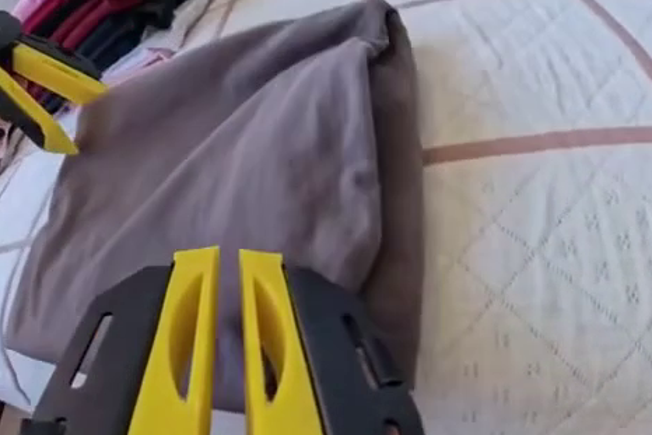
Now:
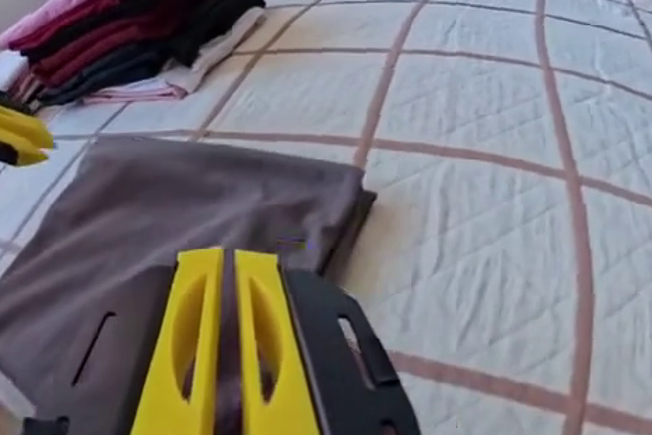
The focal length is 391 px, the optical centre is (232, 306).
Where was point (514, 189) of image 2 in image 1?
[527, 2]
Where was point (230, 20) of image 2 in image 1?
out of view
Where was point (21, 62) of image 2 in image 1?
out of view
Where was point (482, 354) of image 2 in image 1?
[587, 108]
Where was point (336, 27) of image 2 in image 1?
out of view
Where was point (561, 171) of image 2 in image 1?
out of view
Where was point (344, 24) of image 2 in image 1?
out of view
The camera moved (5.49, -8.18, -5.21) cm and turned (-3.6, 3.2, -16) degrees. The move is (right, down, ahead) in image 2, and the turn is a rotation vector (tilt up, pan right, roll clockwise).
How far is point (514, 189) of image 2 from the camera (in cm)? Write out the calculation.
Match in image 1: (527, 2)
Lens distortion: too large to triangulate
Depth: about 23.8 cm
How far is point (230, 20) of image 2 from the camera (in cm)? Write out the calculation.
Match in image 1: out of view, so can't triangulate
Depth: about 46.6 cm
